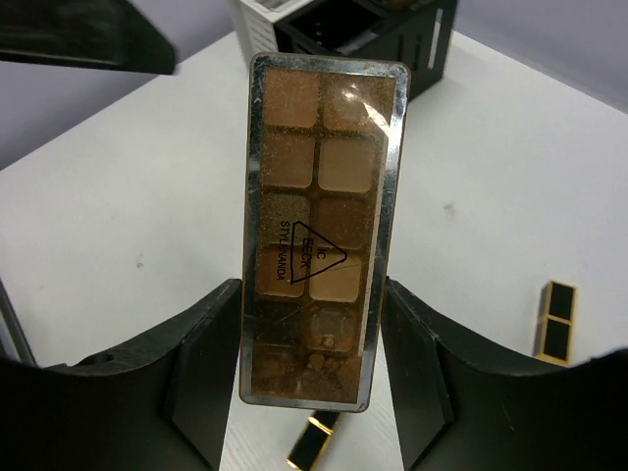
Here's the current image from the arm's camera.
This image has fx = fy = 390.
The distance from the camera to the point at (101, 111) is 587 mm.
Between the point at (557, 260) and the point at (210, 296), the object deeper in the scene is the point at (557, 260).
The photo places the point at (181, 125) at a depth of 548 mm.
Measured in 3D, the distance from the point at (181, 125) to the point at (101, 111) is 146 mm.
